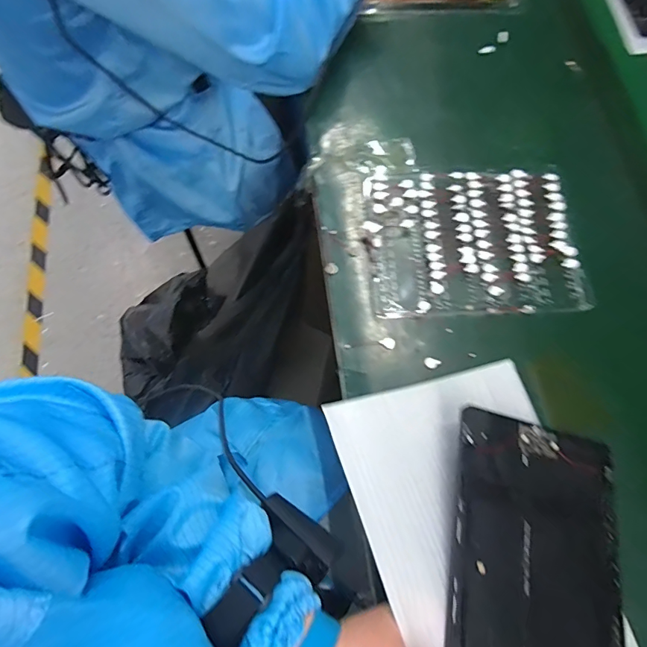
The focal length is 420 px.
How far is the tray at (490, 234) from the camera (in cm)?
44.0
